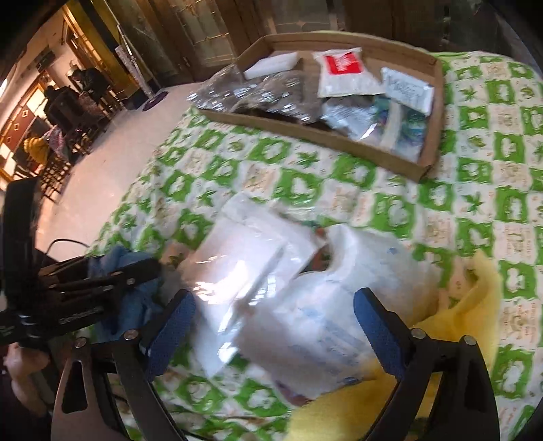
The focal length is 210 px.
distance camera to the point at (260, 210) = 7.5 inches
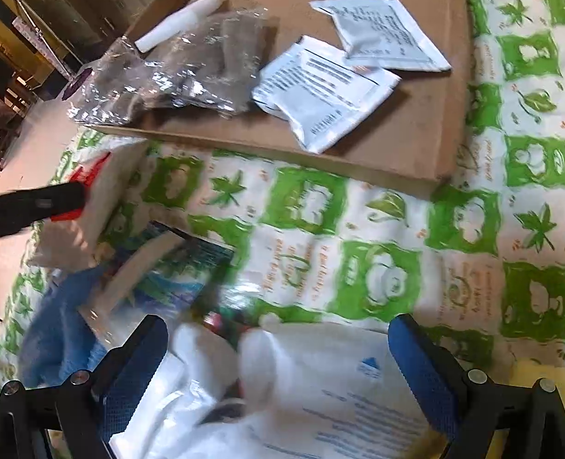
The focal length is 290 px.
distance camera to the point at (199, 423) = 4.0 inches
